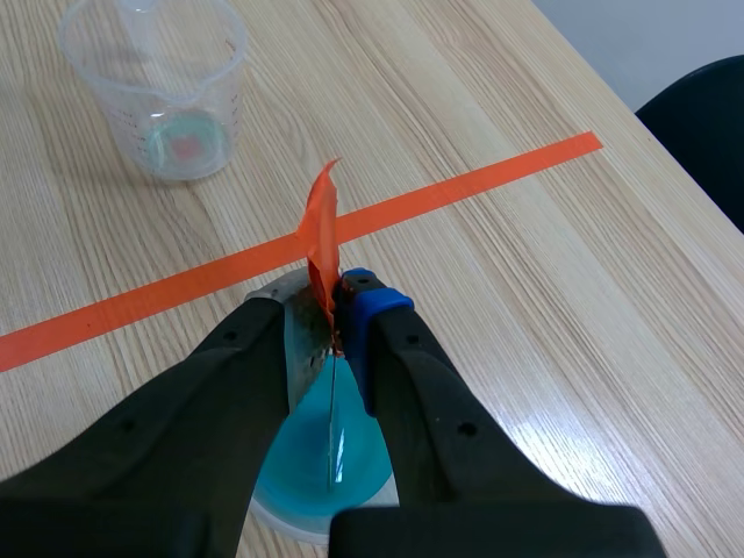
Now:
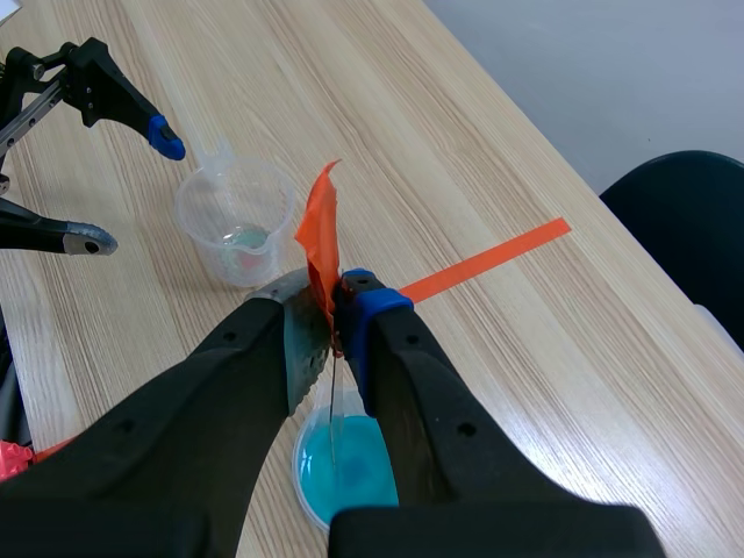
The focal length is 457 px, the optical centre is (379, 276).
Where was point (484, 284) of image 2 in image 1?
[498, 201]
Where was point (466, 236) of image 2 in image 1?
[475, 143]
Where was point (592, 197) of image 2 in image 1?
[626, 113]
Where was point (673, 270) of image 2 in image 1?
[721, 204]
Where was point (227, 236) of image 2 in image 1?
[155, 115]
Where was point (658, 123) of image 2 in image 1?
[670, 75]
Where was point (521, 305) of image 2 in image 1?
[545, 229]
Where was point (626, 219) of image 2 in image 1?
[663, 143]
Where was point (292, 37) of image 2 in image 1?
out of view
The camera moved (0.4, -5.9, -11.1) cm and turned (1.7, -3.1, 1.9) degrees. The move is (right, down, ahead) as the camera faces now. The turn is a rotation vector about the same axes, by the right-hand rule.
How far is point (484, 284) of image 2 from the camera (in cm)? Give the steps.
Match in image 1: (498, 201)
Lens distortion: small
Corrected for the turn = (498, 201) rotated by (-1.7, 3.1, -1.9) degrees = (522, 209)
Disparity in y = 209 - 284 = -75 px
Pixels from centre = 209 - 276 = -67 px
Depth = (focal length · move down - pixels from centre · move ahead) / disparity = (457 · (-5.9) - (-67) · (-11.1)) / (-75) = (-2696.3 - 743.7) / (-75) = -3440 / (-75) = 45.9 cm
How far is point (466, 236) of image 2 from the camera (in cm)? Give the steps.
Match in image 1: (475, 143)
Lens distortion: small
Corrected for the turn = (475, 143) rotated by (-1.7, 3.1, -1.9) degrees = (496, 152)
Disparity in y = 152 - 236 = -84 px
Pixels from centre = 152 - 276 = -124 px
Depth = (focal length · move down - pixels from centre · move ahead) / disparity = (457 · (-5.9) - (-124) · (-11.1)) / (-84) = (-2696.3 - 1376.4) / (-84) = -4072.7 / (-84) = 48.5 cm
